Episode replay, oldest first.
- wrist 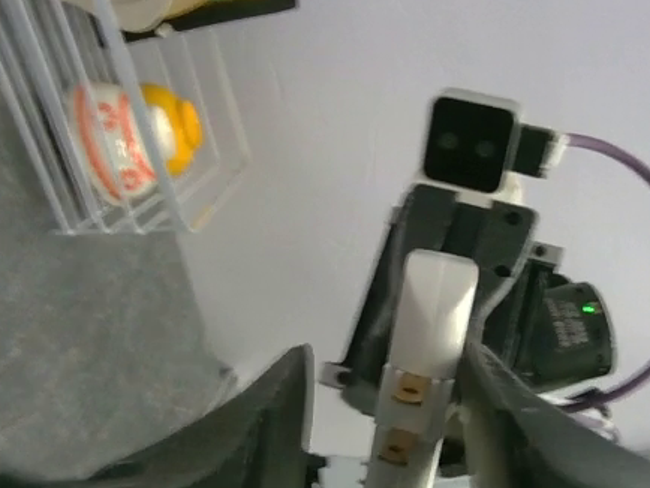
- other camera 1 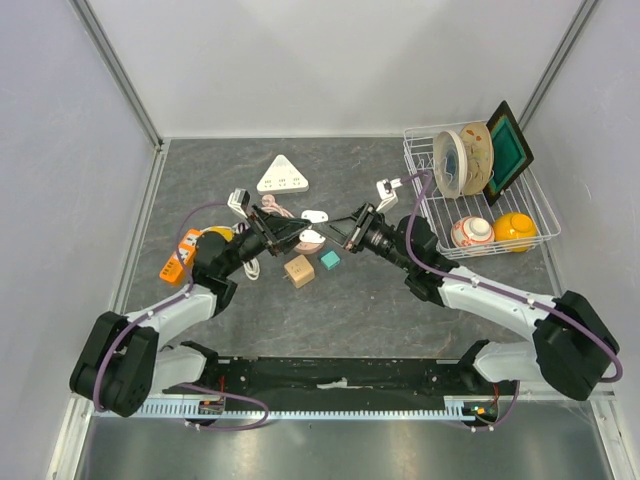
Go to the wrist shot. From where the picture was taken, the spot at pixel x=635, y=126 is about 753 millimetres away.
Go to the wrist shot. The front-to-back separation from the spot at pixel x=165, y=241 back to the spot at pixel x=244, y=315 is 115 millimetres.
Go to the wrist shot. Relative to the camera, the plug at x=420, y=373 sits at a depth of 131 millimetres.
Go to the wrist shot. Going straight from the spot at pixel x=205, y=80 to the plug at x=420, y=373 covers 722 millimetres.
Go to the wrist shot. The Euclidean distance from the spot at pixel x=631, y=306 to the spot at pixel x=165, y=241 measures 639 millimetres.
